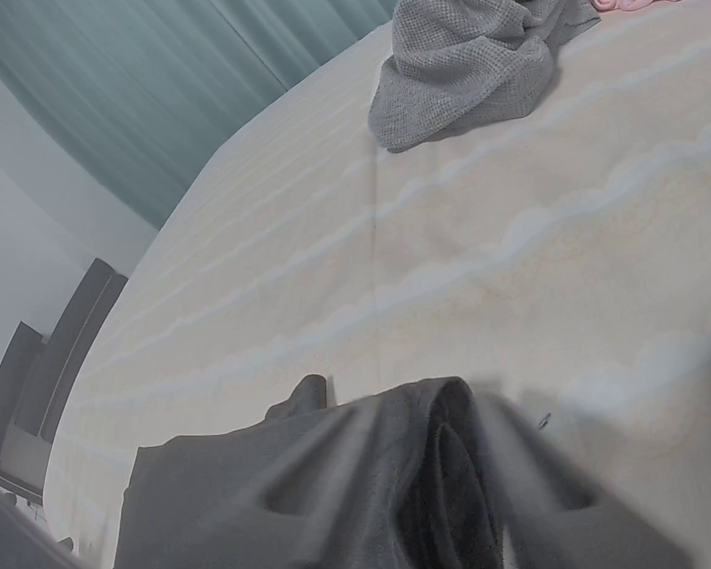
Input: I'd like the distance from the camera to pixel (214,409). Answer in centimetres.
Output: 22.4 cm.
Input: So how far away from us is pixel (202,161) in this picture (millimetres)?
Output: 1819 mm from the camera.
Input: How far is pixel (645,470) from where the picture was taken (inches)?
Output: Estimated at 2.5 in.
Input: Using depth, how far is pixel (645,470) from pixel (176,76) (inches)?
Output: Somewhere around 79.3 in.
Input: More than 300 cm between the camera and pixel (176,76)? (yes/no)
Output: no
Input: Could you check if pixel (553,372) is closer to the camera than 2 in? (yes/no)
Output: no
